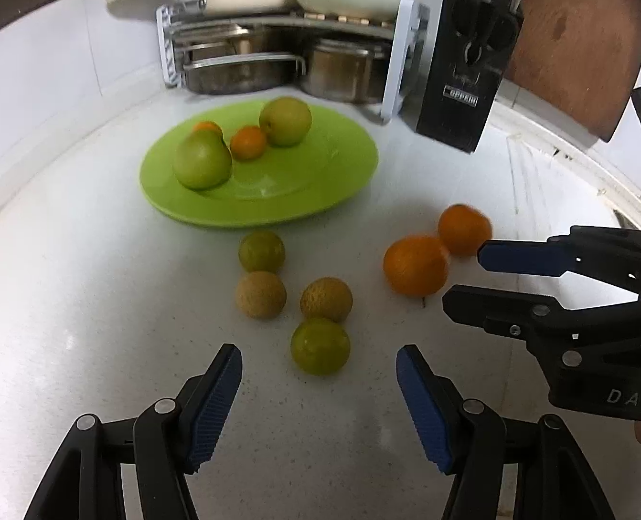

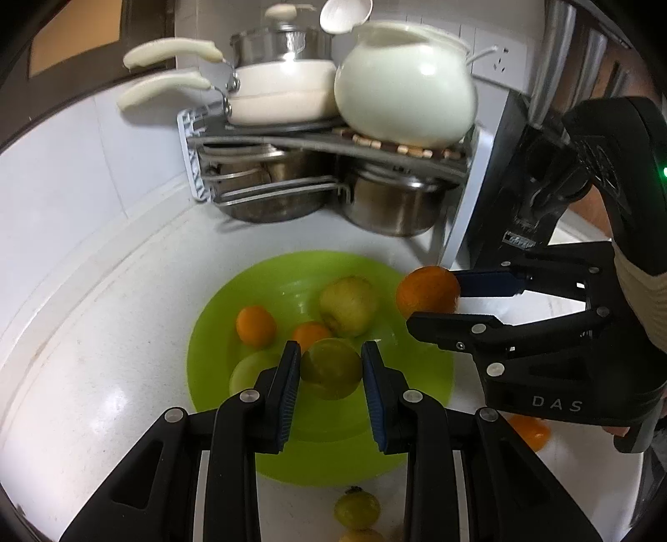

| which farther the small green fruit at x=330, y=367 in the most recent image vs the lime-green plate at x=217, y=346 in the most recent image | The lime-green plate. |
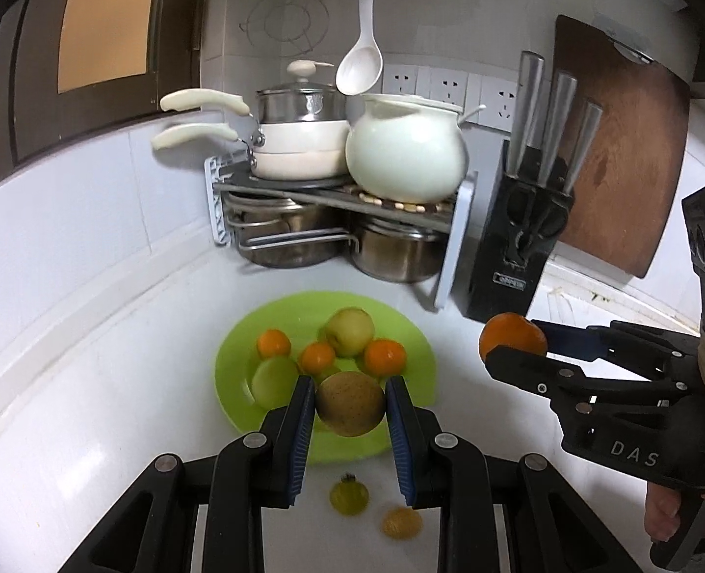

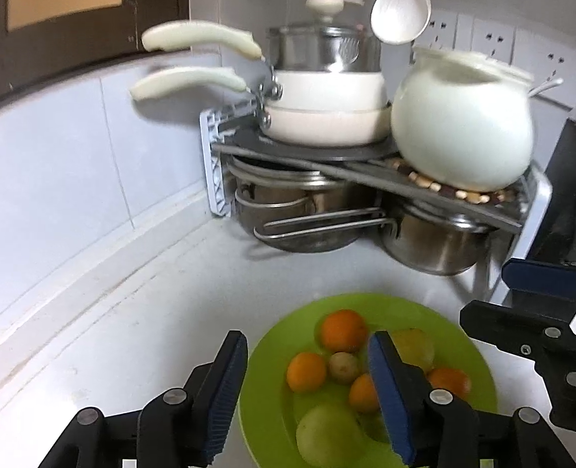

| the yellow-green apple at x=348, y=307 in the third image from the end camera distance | 0.193 meters. |
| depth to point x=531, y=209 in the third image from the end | 0.200 meters. |
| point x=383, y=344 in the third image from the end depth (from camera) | 0.213 meters. |
